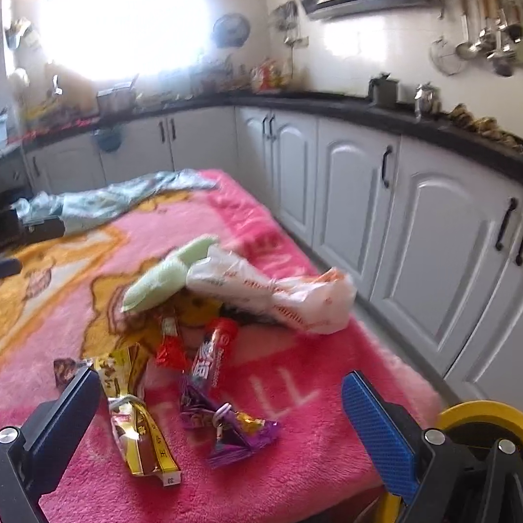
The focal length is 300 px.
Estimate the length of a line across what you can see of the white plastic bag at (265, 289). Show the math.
Physical size ≈ 16.2 cm
Edge pixels: (188, 274), (351, 306)
Apparent size = √((351 − 188)² + (306 − 274)²) = 166 px
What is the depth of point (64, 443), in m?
0.078
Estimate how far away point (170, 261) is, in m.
0.322
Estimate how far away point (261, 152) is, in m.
1.466
